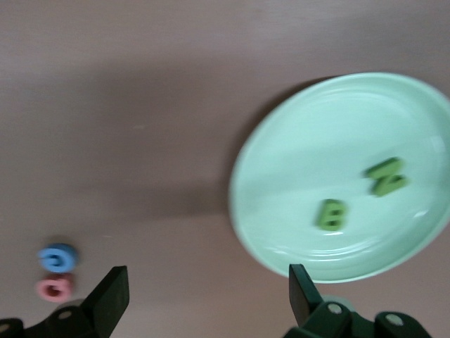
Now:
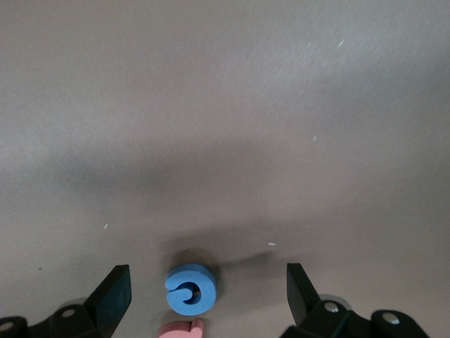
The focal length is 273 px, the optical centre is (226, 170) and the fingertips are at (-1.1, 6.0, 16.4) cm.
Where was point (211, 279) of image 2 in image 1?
[68, 254]
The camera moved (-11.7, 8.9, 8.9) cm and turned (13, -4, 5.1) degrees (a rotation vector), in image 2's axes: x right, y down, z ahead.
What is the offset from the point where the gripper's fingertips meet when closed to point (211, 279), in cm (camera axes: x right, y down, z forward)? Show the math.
In image 1: (68, 254)
Lens distortion: small
Without the rotation = (68, 254) rotated by (-13, 4, -5.1) degrees = (89, 338)
Disparity in x = 89 − 211 = -122 px
Pixels from centre = 89 − 226 = -137 px
Depth = (focal length × move right − pixels from centre × move ahead) ÷ disparity = (273 × (-11.7) − (-137) × 8.9) ÷ (-122) = (-3194.1 − (-1219.3)) ÷ (-122) = -1974.8 ÷ (-122) = 16.2 cm
Right of the camera = (x − centre x) × depth ÷ focal length = (211 − 226) × 16.2 ÷ 273 = -0.9 cm
Down from the camera = (y − centre y) × depth ÷ focal length = (279 − 170) × 16.2 ÷ 273 = 6.5 cm
From the fingertips = (right, down, depth) − fingertips = (-0.9, 6.5, 16.2) − (-1.1, 6.0, 16.4) = (0.2, 0.5, -0.2) cm
Between the fingers? yes
